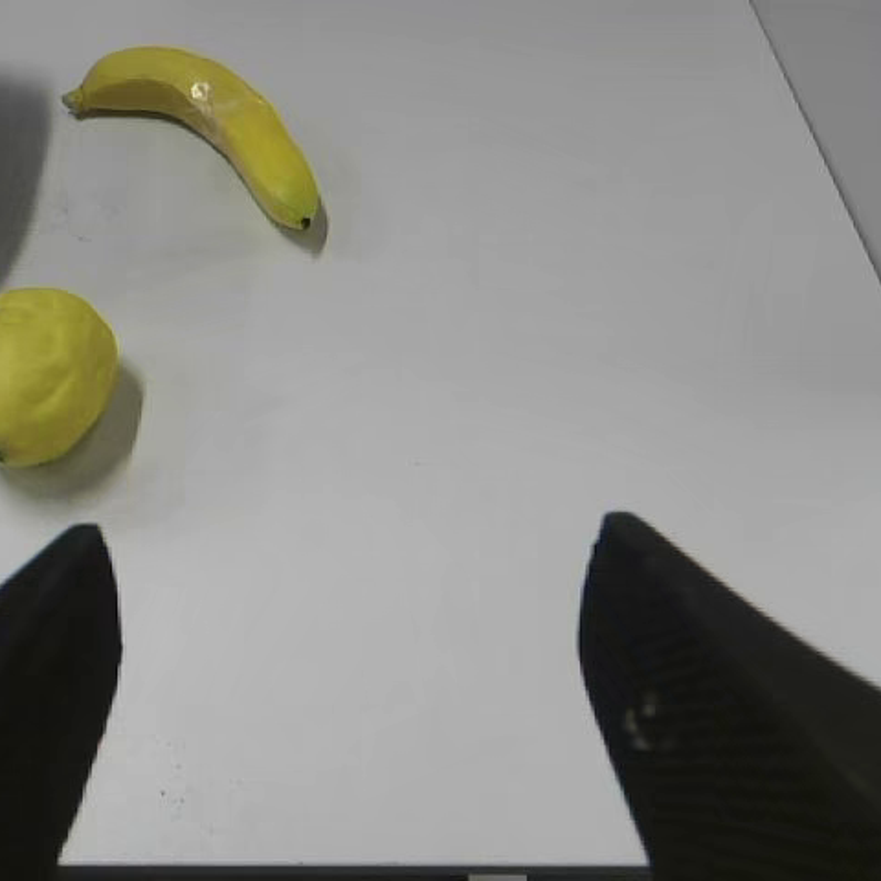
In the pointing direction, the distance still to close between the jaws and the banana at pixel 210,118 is 16.9 in.
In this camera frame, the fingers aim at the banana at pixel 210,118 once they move up.
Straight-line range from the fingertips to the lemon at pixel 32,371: 11.0 in.
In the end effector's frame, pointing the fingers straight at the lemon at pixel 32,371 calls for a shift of 5.0 in left and 2.5 in down.
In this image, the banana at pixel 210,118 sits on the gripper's left.
